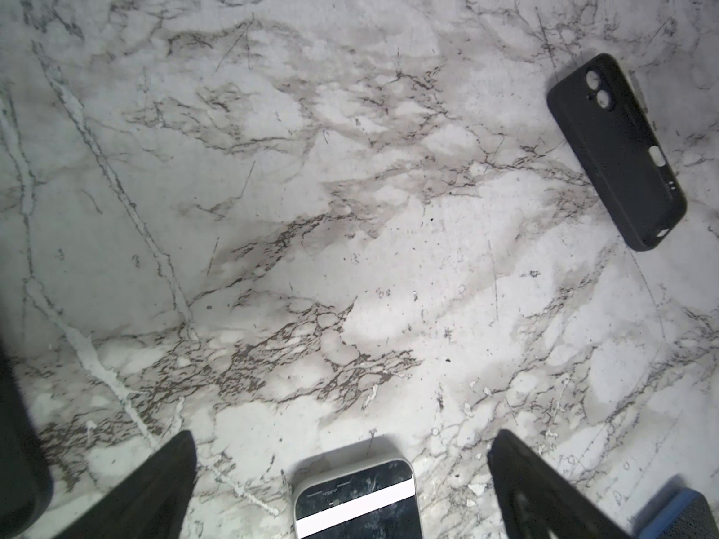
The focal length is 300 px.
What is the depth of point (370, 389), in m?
0.19
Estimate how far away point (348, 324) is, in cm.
18.7
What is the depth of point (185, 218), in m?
0.17
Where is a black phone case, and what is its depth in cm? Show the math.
Pixel: (609, 135)
Opposite edges: (574, 71), (667, 233)
Apparent span = sqrt((667 - 574)^2 + (233 - 71)^2) = 187 px
True span ≈ 15.1 cm
Distance = focal length * true span / apparent span = 300 * 15.1 / 187 = 24.2 cm
